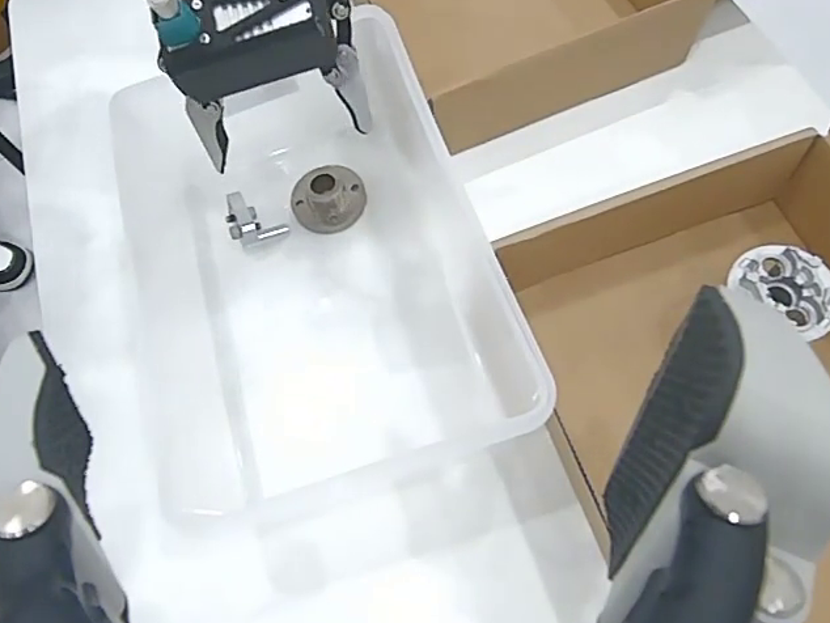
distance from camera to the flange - 46cm
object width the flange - 5cm
